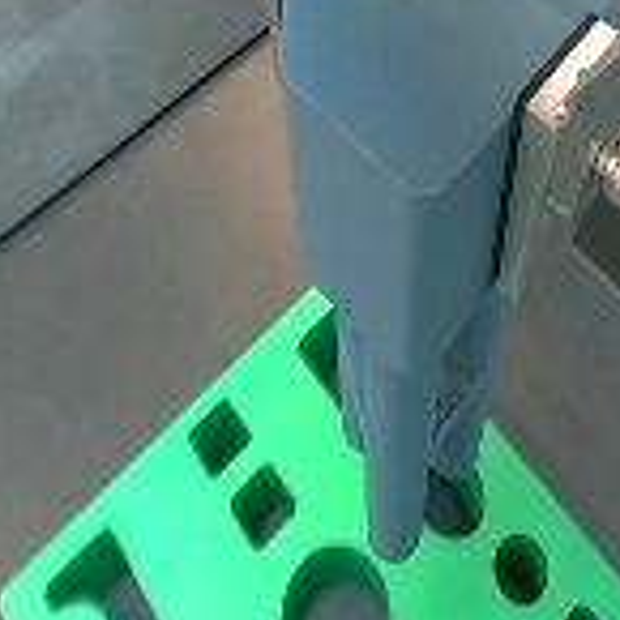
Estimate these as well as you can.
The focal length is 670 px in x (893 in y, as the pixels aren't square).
farther from camera (point (352,459) vs point (181,267)): Point (181,267).
point (181,284) depth (from camera): 0.47 m.
viewer distance to point (540,322): 0.43 m.
